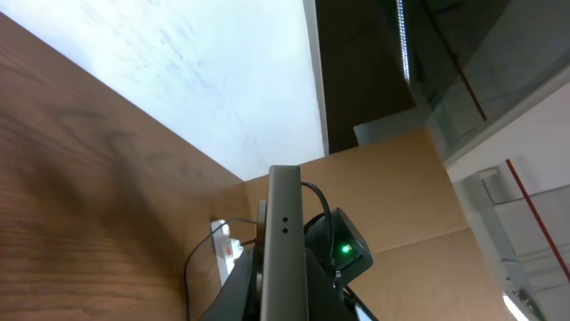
What is the depth value of the spot at x=290, y=246?

7.9 centimetres.

Please tell me the depth of the spot at x=538, y=144 as seen from the camera.

227.1 centimetres.

Give me the depth of the spot at x=135, y=92.

53.3 centimetres.

From where this photo was taken, how far away is the spot at x=202, y=258?

66.2 centimetres.

